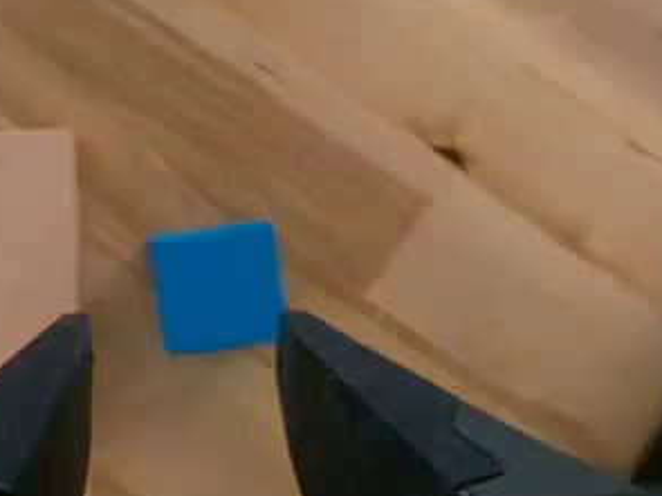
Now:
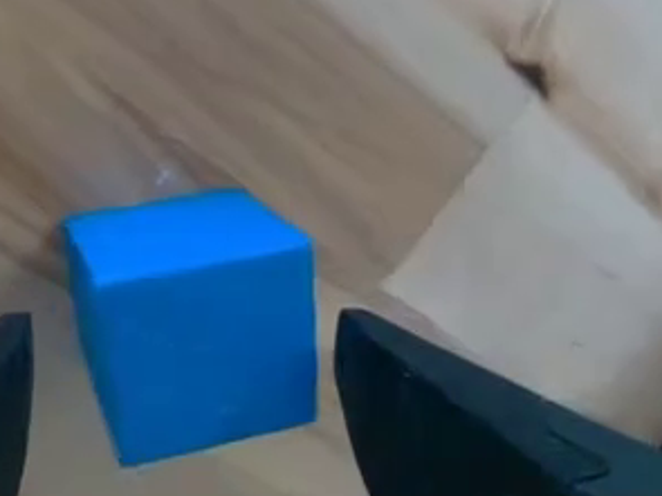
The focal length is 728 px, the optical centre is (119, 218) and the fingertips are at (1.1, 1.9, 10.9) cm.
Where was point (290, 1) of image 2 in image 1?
[281, 116]
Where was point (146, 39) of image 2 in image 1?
[199, 139]
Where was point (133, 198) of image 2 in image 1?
[189, 226]
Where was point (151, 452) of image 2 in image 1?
[186, 348]
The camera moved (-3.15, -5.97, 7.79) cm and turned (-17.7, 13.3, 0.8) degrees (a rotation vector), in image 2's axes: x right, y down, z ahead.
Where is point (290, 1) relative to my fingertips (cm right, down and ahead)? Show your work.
Match in image 1: (281, 116)
Lens distortion: small
Without the rotation = (281, 116) rotated by (17.7, -13.3, -0.8) degrees = (112, -128)
Disparity in x = 112 - 290 = -178 px
Pixels from centre = 112 - 119 = -7 px
Depth = (focal length * move right - pixels from centre * move ahead) / disparity = (728 * (-3.15) - (-7) * 7.79) / (-178) = (-2293.2 - (-54.53)) / (-178) = -2238.67 / (-178) = 12.6 cm
Right of the camera = (x - centre x) * depth / focal length = (290 - 119) * 12.6 / 728 = 3.0 cm
Down from the camera = (y - centre y) * depth / focal length = (1 - 218) * 12.6 / 728 = -3.8 cm
Offset = (right, down, depth) - fingertips = (3.0, -3.8, 12.6) - (1.1, 1.9, 10.9) = (1.9, -5.7, 1.7) cm
If I closed now, would that point be between the fingertips? no
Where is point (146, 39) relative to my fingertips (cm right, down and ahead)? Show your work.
Match in image 1: (199, 139)
Lens distortion: small
Without the rotation = (199, 139) rotated by (17.7, -13.3, -0.8) degrees = (24, -106)
Disparity in y = -106 - 39 = -145 px
Pixels from centre = -106 - 218 = -324 px
Depth = (focal length * move down - pixels from centre * move ahead) / disparity = (728 * (-5.97) - (-324) * 7.79) / (-145) = (-4346.16 - (-2523.96)) / (-145) = -1822.2 / (-145) = 12.6 cm
Right of the camera = (x - centre x) * depth / focal length = (146 - 119) * 12.6 / 728 = 0.5 cm
Down from the camera = (y - centre y) * depth / focal length = (39 - 218) * 12.6 / 728 = -3.1 cm
Offset = (right, down, depth) - fingertips = (0.5, -3.1, 12.6) - (1.1, 1.9, 10.9) = (-0.6, -5.0, 1.7) cm
If I closed now, would that point be between the fingertips? no
